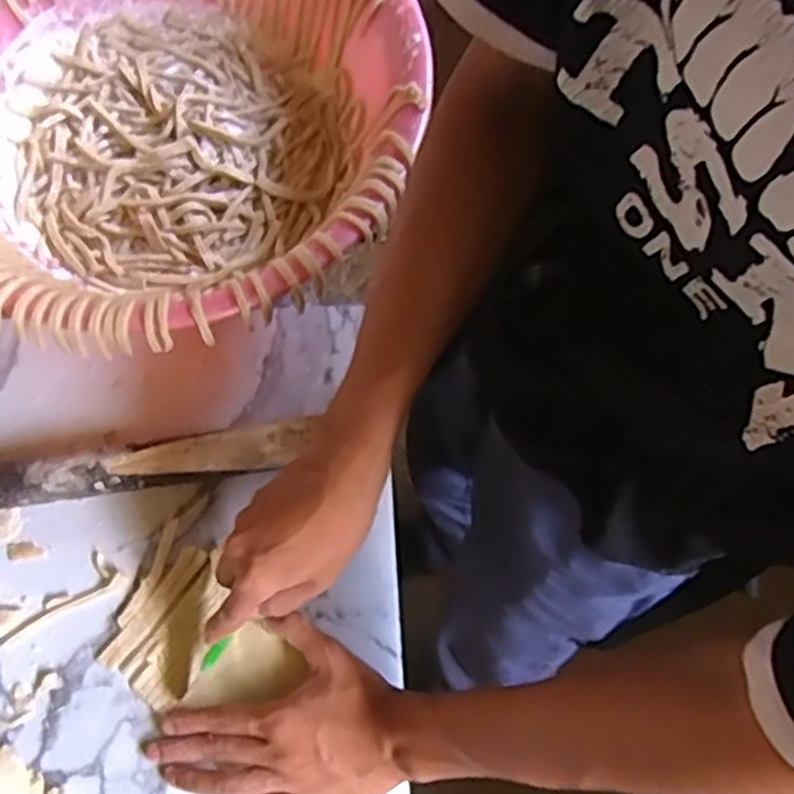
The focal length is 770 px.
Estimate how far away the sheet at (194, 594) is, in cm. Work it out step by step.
Endpoints: (156, 547), (302, 680)
Real span: about 14.2 cm
Span in the image = sqrt((302 - 156)^2 + (680 - 547)^2) = 197 px
Distance = focal length * real span / span in the image = 770 * 14.2 / 197 = 55.5 cm
